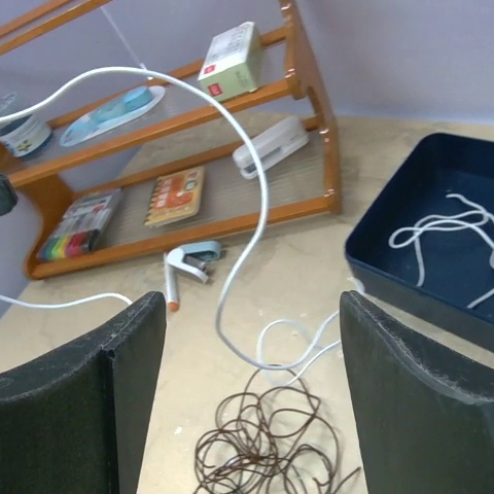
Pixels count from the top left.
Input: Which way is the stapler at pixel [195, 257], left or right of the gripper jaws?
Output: Left.
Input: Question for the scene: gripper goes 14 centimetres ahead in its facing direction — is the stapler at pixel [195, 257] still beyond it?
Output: Yes.
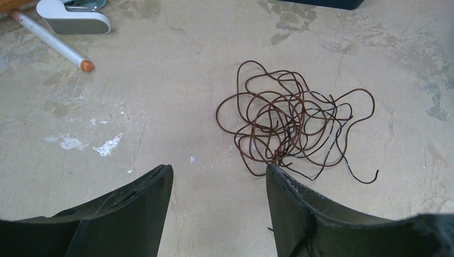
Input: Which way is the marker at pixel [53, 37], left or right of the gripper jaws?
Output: Left.
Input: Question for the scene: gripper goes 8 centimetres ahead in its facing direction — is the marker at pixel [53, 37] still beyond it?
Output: Yes.
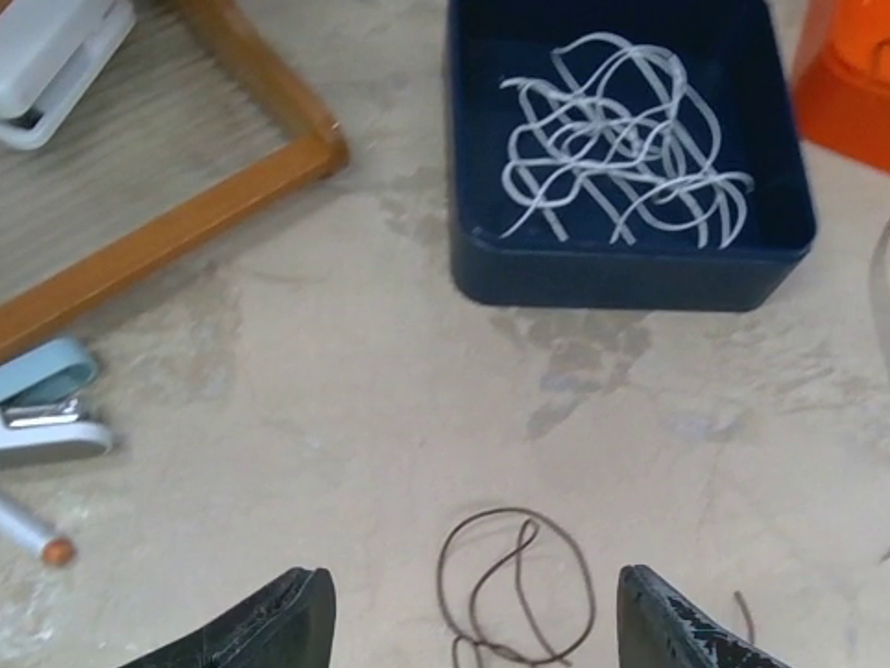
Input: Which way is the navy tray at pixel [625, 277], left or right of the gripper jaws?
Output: Right.
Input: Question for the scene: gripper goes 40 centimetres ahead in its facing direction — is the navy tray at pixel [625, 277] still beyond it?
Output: No.
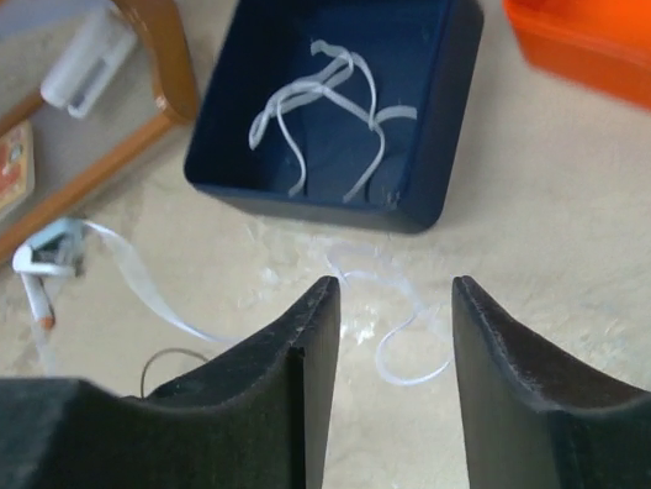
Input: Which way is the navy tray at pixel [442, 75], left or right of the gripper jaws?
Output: Right.
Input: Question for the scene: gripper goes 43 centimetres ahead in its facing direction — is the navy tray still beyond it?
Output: No.
